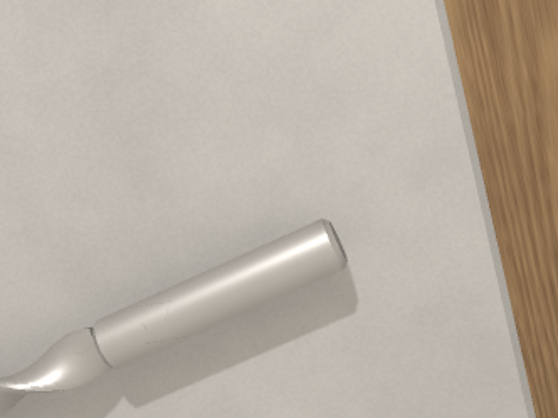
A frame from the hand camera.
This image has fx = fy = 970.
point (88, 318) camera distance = 8 inches
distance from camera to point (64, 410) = 9 inches
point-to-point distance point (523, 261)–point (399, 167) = 37 inches
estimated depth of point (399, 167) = 8 inches
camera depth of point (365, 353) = 8 inches
